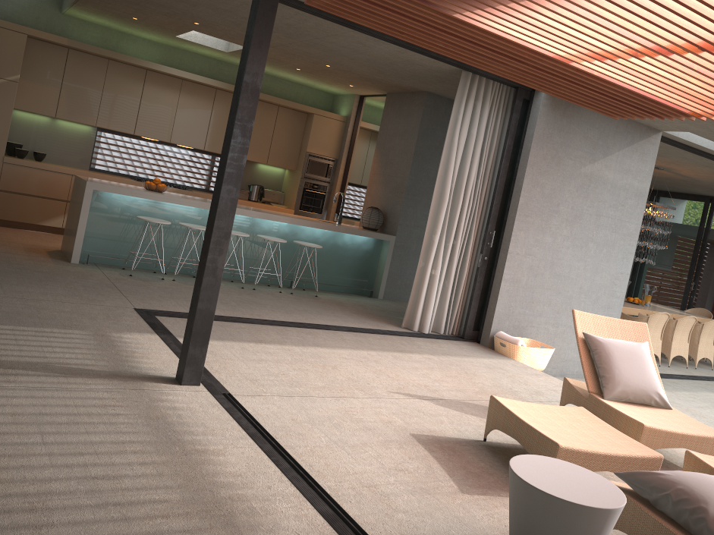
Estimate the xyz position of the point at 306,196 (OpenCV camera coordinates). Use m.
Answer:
(-0.82, -1.15, 10.77)

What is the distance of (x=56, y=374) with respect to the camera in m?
3.85

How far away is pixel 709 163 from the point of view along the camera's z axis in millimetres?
10320

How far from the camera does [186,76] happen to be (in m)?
9.39

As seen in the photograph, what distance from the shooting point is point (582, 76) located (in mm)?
5815

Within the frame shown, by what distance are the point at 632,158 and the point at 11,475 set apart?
302 inches

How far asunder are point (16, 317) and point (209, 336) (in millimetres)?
1640

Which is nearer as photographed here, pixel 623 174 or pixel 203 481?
pixel 203 481

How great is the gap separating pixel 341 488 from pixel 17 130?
7.88 metres

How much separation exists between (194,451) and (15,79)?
22.9 feet

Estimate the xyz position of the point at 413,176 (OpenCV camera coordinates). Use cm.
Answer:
(79, -127, 928)

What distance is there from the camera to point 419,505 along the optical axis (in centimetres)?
326

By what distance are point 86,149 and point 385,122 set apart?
14.3 ft

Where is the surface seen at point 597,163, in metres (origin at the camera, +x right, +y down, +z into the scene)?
(2.88, -1.24, 7.98)

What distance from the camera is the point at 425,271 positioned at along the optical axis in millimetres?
7462

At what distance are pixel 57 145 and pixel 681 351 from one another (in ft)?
32.9

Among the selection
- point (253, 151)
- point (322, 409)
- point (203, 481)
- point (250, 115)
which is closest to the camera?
point (203, 481)

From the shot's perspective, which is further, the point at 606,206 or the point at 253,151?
the point at 253,151

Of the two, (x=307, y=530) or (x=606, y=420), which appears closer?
(x=307, y=530)

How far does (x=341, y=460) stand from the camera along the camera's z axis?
358 centimetres

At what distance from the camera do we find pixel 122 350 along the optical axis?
4550 millimetres

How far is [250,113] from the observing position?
399cm

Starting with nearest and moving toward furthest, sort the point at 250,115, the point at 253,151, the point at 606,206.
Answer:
the point at 250,115
the point at 606,206
the point at 253,151
